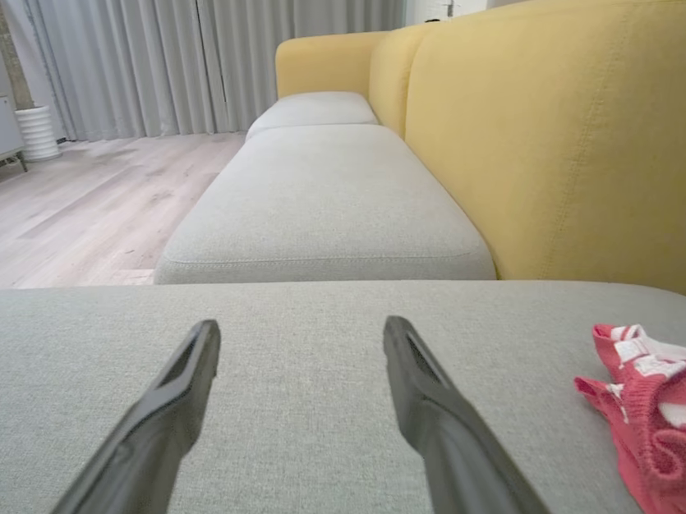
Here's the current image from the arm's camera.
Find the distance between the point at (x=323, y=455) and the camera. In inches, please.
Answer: Around 10.0 inches.
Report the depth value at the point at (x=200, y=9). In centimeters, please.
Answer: That's 321.7 centimeters.
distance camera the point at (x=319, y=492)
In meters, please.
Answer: It's roughly 0.233 meters from the lens.
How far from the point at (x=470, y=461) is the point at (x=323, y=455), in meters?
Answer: About 0.212 meters.
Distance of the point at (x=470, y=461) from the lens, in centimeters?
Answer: Looks like 6.9 centimeters.
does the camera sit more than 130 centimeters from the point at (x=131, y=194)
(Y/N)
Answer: Y.
